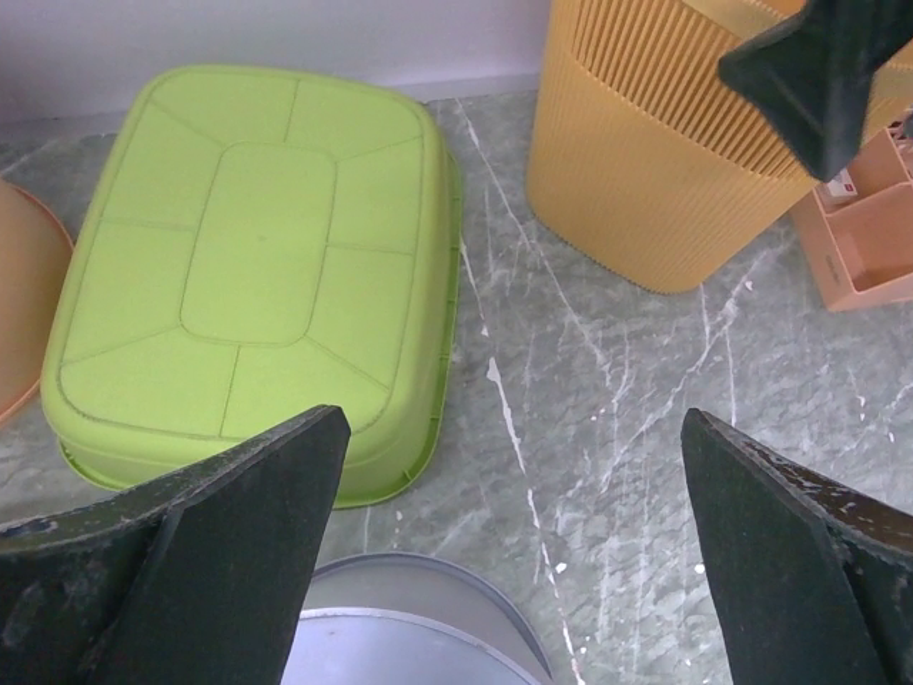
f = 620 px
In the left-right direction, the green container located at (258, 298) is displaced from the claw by 0.187 metres left.
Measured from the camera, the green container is 0.423 metres away.
